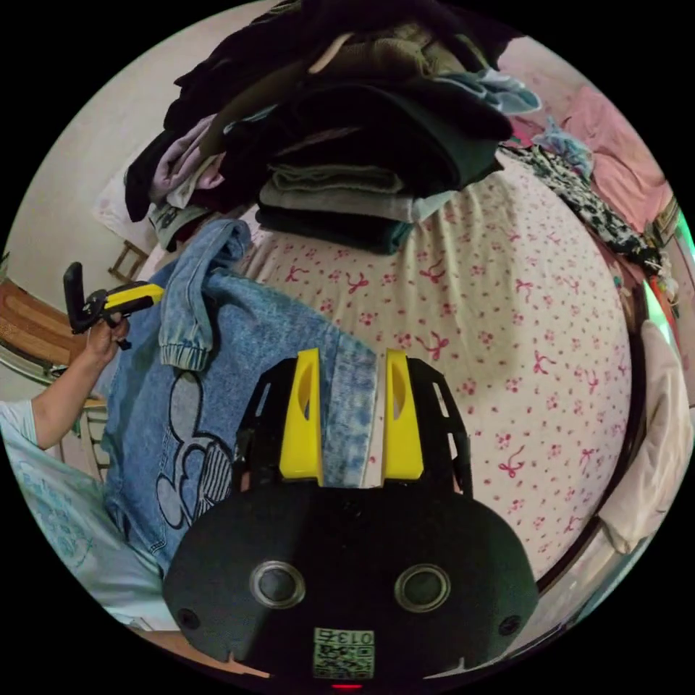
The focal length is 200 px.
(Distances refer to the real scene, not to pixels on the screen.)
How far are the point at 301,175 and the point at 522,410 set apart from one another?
14.86 inches

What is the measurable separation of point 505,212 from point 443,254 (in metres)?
0.169

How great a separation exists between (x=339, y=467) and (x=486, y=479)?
0.151 meters

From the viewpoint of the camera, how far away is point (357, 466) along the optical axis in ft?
0.556

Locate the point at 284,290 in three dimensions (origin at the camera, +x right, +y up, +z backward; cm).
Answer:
(-8.9, 8.6, -26.4)

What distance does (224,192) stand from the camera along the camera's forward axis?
298 mm

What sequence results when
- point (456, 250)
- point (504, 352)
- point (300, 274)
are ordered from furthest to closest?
point (300, 274), point (456, 250), point (504, 352)

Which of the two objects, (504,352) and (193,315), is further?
(193,315)

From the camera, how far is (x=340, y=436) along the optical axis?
0.599ft

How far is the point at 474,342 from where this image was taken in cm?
19.0

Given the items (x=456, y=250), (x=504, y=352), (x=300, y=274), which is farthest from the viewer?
(x=300, y=274)

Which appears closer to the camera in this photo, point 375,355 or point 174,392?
point 375,355

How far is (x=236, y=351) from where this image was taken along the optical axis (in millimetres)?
238

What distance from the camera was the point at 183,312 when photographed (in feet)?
0.736

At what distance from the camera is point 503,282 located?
0.646ft

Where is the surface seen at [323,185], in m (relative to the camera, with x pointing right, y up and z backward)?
(-0.030, 0.200, -0.193)

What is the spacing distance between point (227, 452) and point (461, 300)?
13.28 inches

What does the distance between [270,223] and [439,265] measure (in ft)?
0.933

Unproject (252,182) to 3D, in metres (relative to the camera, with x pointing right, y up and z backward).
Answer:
(-0.216, 0.382, -0.325)

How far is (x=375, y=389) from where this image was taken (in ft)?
0.648

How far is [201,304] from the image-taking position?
22.5 centimetres

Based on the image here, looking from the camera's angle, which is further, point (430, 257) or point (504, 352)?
point (430, 257)
